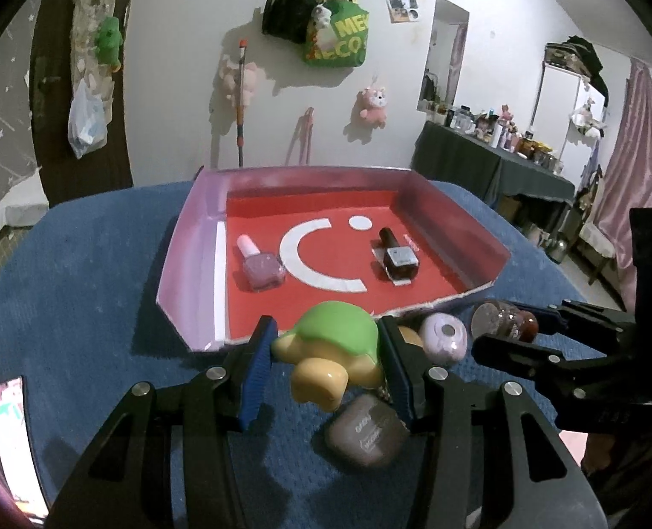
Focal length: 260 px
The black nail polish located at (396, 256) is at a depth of 28 cm.
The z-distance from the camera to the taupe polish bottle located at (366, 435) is 14 cm.
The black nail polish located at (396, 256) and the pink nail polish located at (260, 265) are 14 cm apart.
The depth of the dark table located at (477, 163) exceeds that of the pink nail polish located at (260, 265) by 89 cm.
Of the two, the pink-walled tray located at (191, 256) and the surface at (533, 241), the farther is the surface at (533, 241).
